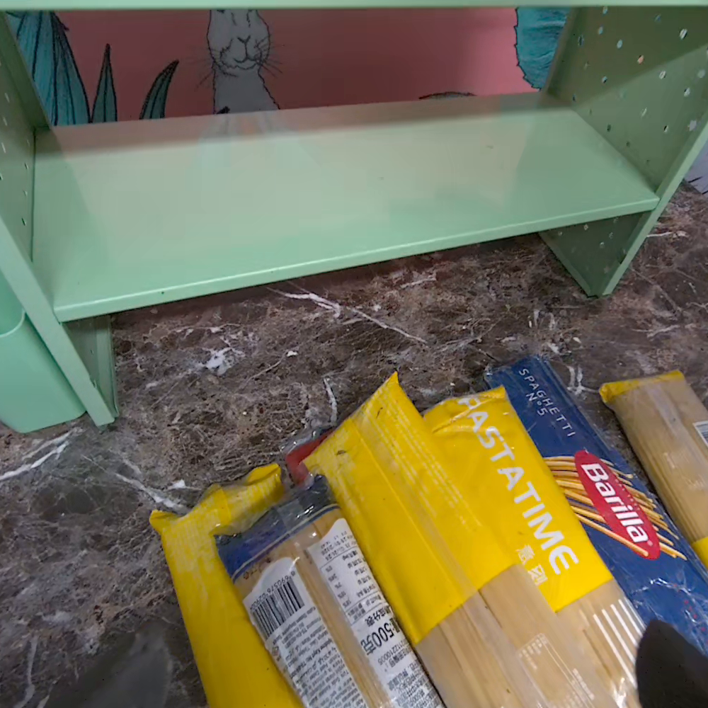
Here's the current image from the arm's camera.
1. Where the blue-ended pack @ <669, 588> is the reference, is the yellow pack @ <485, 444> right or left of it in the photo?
Left.
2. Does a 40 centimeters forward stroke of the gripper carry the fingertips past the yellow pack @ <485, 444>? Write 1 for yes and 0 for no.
1
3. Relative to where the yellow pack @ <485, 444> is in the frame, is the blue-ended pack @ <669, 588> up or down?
Down.
